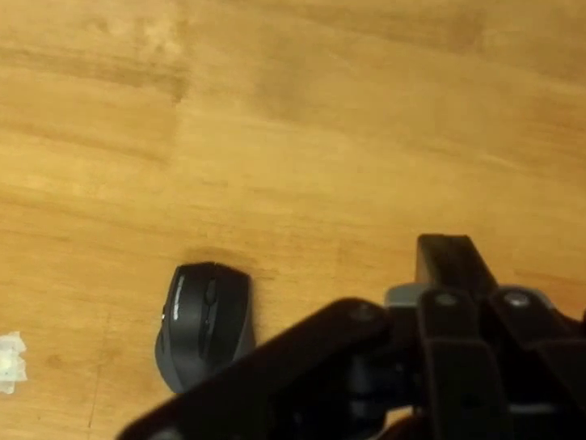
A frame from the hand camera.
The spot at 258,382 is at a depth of 10 centimetres.
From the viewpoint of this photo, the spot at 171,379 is 43 centimetres away.
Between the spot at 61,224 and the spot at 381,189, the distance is 23 centimetres.
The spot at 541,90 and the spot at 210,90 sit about 26 centimetres from each other.
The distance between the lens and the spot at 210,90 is 43 centimetres.
